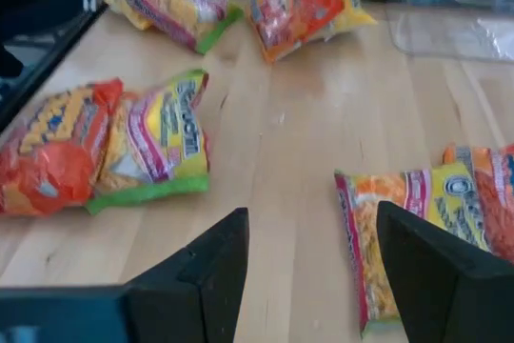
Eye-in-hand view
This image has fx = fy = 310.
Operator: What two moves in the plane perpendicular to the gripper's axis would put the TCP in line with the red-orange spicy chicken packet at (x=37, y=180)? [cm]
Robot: left 20.7 centimetres; down 3.9 centimetres
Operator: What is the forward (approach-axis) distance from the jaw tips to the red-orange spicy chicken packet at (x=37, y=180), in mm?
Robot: 136 millimetres
